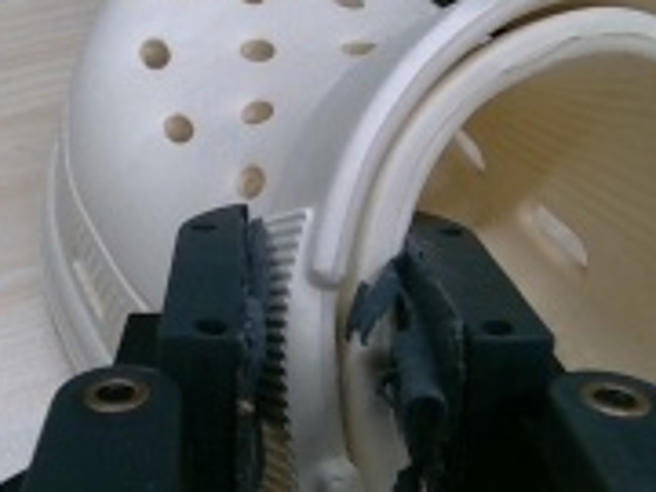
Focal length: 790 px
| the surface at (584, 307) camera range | 179 millimetres. |
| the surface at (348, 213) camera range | 89 millimetres. |
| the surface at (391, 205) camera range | 93 millimetres. |
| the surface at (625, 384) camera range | 77 millimetres. |
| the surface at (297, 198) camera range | 97 millimetres. |
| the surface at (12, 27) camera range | 265 millimetres. |
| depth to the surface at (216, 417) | 78 millimetres. |
